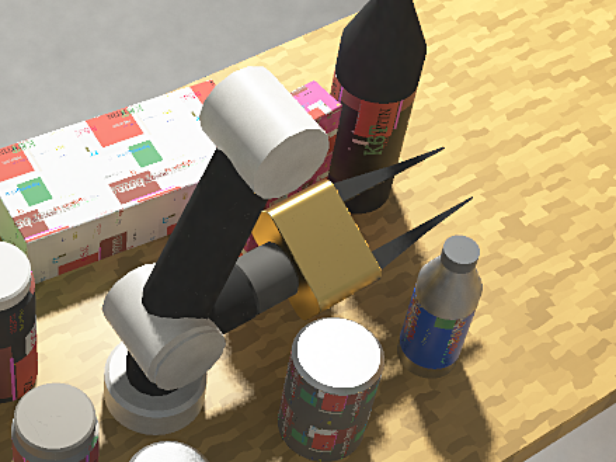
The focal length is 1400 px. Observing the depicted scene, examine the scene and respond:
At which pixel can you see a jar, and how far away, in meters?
[55, 451], 1.024 meters

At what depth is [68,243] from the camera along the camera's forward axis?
122.9 centimetres

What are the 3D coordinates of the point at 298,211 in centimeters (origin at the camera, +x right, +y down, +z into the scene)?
(-0.8, -1.6, 115.0)

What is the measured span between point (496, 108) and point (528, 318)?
0.268 m

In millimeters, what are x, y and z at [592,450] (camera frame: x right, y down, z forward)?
(463, 356, 2311)

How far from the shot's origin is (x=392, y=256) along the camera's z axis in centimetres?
118.8

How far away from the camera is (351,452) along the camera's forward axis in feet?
3.846

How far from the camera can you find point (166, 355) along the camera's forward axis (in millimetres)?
1077

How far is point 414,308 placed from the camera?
1.189m

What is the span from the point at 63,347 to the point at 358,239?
0.900ft

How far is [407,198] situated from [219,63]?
1466mm

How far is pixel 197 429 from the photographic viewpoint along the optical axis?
1174mm

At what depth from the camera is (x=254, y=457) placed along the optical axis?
1164 mm

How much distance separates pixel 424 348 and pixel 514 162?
29.2 centimetres

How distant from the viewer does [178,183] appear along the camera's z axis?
4.144 ft
